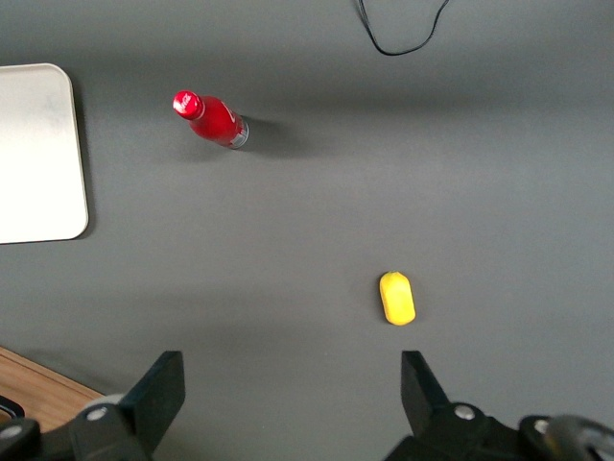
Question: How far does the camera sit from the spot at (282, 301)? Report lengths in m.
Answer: That's 0.603 m.

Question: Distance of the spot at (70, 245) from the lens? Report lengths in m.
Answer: It's roughly 0.591 m from the lens.

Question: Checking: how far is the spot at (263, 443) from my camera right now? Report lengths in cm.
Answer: About 63.9 cm from the camera.

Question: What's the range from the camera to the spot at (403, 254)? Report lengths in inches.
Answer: Approximately 23.3 in.

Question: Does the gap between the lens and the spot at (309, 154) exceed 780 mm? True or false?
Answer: false

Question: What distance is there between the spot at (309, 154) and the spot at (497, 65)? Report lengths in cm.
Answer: I'd say 30.1 cm.

